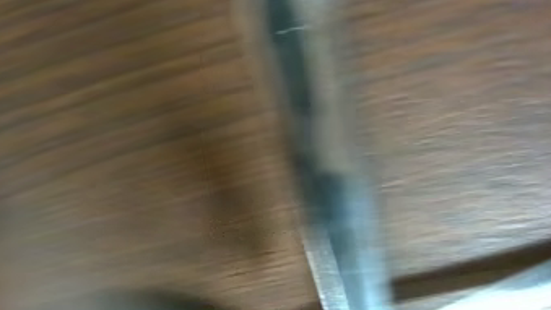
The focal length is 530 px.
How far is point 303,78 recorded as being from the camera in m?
0.109

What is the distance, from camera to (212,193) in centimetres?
11.4

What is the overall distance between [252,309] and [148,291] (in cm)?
2.4

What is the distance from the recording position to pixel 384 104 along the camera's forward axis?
0.365 ft

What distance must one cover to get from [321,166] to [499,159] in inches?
1.42

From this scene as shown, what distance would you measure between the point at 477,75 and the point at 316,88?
3.1 cm

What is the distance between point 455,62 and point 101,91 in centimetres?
7.1

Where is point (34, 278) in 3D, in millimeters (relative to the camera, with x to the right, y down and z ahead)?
(-56, 29, 116)

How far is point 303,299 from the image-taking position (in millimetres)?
120

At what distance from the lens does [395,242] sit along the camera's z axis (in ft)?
0.388

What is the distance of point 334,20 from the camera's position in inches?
4.22

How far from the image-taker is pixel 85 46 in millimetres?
105

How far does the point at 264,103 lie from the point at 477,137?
0.044 metres

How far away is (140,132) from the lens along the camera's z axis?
11.0 cm

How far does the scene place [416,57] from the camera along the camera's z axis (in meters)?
0.110

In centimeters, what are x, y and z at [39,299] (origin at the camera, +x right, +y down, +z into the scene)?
(-5.6, 3.4, 11.7)

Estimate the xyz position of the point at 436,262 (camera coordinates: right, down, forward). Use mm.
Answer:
(34, 23, 120)

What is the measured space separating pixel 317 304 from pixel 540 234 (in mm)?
49
